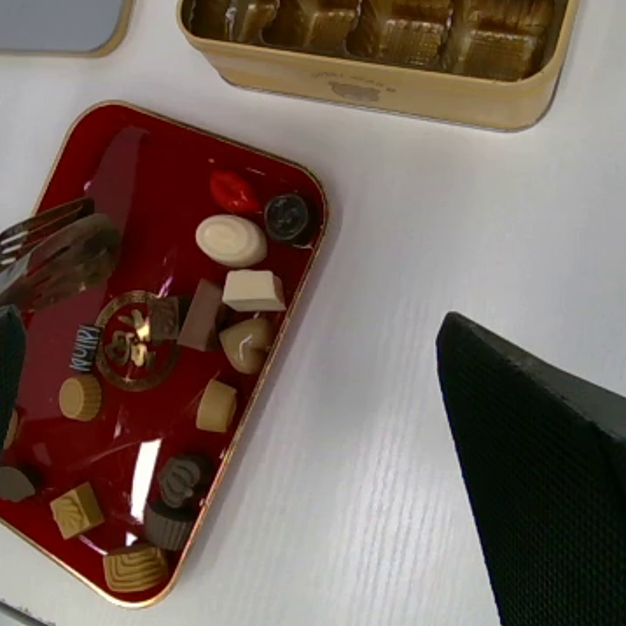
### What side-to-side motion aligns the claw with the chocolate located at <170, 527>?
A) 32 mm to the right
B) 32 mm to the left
B

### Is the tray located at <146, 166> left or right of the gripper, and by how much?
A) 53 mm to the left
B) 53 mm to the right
A

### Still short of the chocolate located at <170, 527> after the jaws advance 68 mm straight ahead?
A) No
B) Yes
A

